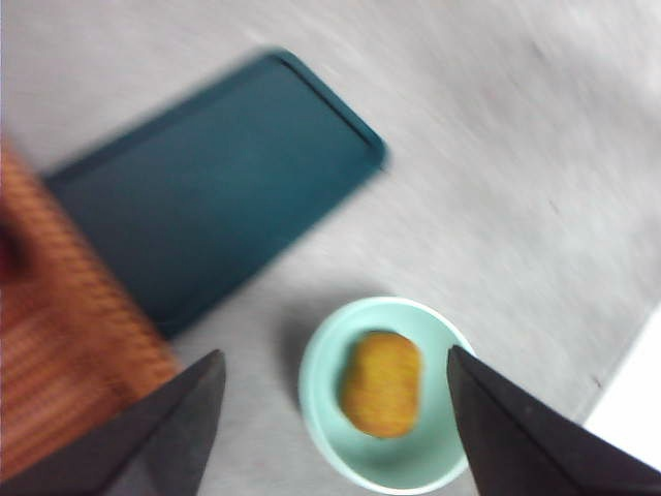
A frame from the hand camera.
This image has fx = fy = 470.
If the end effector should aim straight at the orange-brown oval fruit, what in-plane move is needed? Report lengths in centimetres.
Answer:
right: 2.6 centimeters, then down: 12.6 centimeters
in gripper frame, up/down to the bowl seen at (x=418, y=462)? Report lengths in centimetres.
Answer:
down: 17.2 centimeters
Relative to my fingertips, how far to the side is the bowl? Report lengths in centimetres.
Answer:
right: 5.2 centimeters
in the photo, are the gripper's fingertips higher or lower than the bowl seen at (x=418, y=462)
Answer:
higher
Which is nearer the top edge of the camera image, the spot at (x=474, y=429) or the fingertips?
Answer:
the fingertips
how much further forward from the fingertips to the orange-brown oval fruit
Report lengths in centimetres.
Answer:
15.1 centimeters
